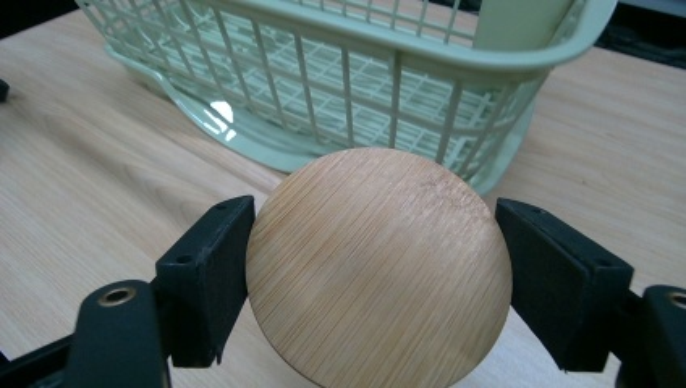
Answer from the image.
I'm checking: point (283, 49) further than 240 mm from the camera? Yep
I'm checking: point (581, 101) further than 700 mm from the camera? Nope
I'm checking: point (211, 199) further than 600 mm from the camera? Nope
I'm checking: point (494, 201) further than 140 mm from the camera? Yep
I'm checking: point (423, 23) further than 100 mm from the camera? Yep
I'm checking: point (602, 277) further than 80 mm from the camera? Nope
